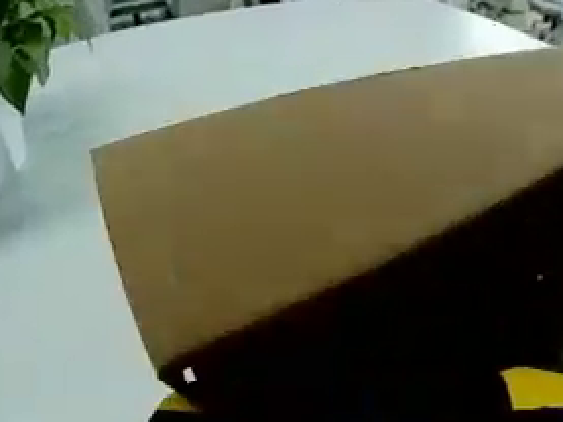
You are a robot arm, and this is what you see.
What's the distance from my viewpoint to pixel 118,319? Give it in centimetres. about 31.9 centimetres
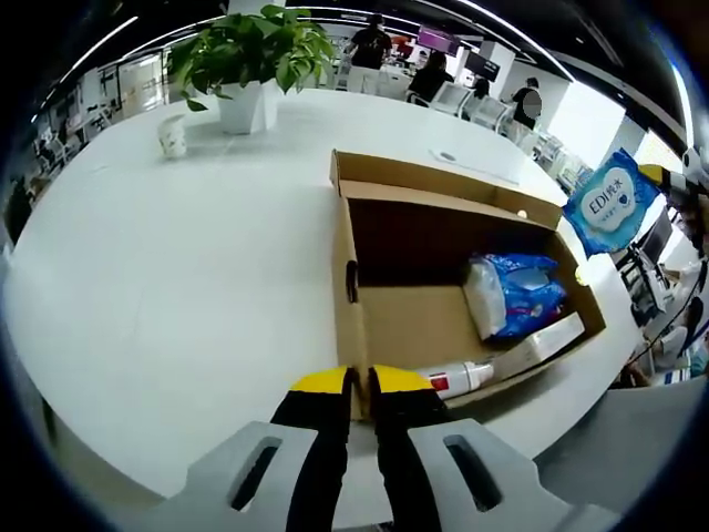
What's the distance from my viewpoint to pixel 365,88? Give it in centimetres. about 220.3 centimetres
